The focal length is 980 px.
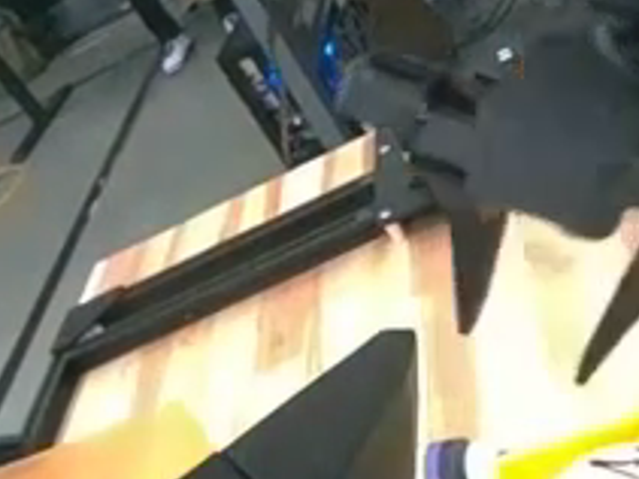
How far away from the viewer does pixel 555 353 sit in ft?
1.90

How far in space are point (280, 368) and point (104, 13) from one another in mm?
4333

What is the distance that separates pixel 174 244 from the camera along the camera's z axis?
38.17 inches

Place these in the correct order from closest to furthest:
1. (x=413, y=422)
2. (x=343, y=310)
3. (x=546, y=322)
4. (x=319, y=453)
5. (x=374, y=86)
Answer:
(x=319, y=453) → (x=413, y=422) → (x=374, y=86) → (x=546, y=322) → (x=343, y=310)

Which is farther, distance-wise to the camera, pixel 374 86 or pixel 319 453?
pixel 374 86

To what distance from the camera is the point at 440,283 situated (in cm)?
69.9

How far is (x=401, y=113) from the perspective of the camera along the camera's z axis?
0.34m

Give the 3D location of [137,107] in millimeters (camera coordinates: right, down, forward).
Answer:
(-765, -575, 4413)

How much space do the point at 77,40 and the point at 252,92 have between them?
2369 mm

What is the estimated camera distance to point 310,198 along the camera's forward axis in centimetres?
88.5

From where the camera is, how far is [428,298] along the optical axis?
69.5 cm

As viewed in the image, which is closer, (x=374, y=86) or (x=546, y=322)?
(x=374, y=86)

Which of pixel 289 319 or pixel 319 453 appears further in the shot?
pixel 289 319

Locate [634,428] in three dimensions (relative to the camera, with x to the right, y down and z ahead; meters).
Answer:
(0.140, 0.085, 0.425)

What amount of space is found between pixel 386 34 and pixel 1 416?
2.45 m

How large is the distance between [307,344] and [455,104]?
41.5 cm

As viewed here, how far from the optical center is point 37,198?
4.14 metres

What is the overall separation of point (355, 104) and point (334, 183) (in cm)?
53.2

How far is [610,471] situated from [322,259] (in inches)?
17.13

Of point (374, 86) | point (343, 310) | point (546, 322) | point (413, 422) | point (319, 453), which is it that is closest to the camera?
point (319, 453)

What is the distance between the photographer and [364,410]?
8.2cm

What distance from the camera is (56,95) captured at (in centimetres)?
508.8

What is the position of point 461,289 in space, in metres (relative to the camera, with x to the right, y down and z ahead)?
(0.057, 0.020, 0.386)
